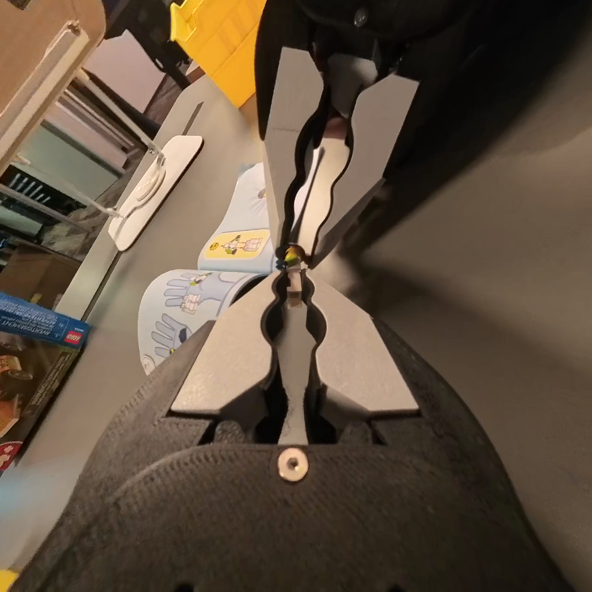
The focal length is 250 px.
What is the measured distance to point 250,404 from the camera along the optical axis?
0.07m

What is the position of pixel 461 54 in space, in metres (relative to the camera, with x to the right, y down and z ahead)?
(0.071, -0.103, 0.106)

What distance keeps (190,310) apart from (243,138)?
0.27 meters

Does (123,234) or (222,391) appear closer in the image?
(222,391)

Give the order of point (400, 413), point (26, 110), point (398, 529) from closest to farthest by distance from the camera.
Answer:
point (398, 529)
point (400, 413)
point (26, 110)

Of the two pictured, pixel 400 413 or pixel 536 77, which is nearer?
pixel 400 413

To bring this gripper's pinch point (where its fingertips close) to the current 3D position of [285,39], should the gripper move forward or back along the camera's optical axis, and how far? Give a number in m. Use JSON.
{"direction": "back", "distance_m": 0.035}

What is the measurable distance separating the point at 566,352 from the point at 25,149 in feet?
16.10

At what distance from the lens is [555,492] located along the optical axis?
0.09 m

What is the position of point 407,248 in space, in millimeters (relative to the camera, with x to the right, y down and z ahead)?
(67, -28, 149)

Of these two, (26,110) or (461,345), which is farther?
(26,110)

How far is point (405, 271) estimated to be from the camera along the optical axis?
14.4cm

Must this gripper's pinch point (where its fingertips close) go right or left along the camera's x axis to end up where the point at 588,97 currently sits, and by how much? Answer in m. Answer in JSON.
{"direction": "right", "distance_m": 0.151}

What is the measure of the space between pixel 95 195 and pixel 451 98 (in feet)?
16.11

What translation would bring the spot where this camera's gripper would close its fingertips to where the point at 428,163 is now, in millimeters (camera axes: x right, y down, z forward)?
(87, -72, 12)

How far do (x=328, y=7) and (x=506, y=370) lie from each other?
17.3cm

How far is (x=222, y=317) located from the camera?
0.316 feet

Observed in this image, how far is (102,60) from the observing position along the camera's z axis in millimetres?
3433

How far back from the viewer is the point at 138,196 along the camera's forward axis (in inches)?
16.66

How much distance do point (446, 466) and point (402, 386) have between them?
20 millimetres

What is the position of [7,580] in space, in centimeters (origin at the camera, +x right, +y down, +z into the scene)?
(-23.5, 23.2, 20.3)

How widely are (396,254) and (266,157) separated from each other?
94 millimetres

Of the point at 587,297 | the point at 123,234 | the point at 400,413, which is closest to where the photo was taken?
the point at 400,413

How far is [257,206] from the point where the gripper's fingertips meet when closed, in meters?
0.13

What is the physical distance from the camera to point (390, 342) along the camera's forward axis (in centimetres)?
8.5

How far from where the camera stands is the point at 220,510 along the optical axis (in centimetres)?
4.4

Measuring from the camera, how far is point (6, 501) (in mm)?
284
